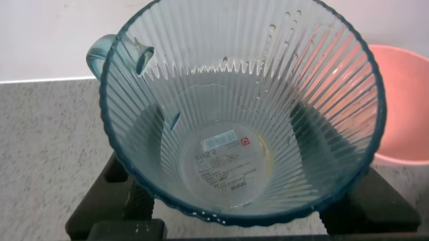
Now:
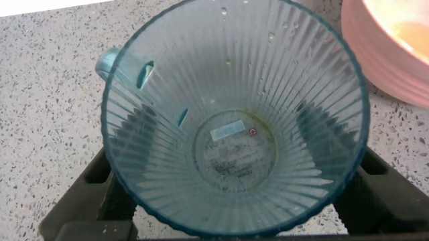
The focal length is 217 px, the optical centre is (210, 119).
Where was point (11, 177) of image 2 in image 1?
hidden
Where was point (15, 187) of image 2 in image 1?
hidden
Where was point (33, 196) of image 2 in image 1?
hidden
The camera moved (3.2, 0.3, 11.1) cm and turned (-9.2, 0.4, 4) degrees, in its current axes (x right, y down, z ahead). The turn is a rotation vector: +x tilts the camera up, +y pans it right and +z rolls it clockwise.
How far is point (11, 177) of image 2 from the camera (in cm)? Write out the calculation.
Same point in image 1: hidden, so can't triangulate
Estimated depth ≈ 18.6 cm
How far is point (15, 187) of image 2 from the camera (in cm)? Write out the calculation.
Same point in image 1: hidden, so can't triangulate
Estimated depth ≈ 18.2 cm
